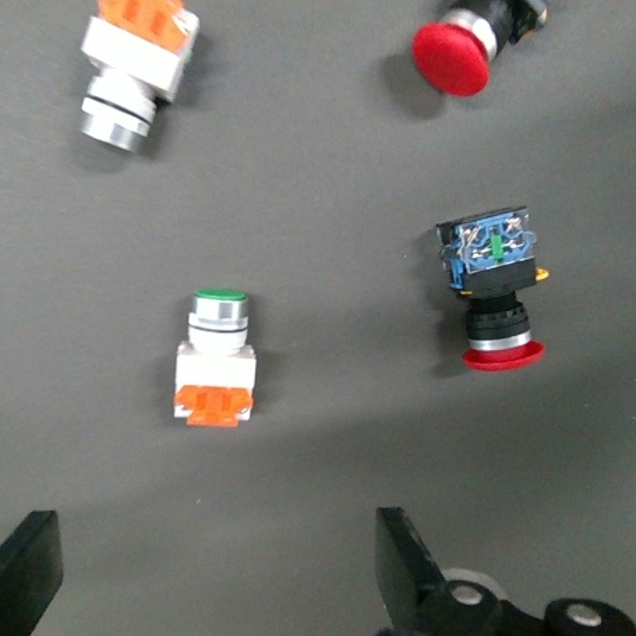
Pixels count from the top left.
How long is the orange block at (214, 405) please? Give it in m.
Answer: 0.032 meters or so.
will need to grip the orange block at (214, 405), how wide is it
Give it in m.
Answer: Somewhere near 0.019 meters.
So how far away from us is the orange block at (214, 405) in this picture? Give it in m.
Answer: It's about 0.257 meters away.
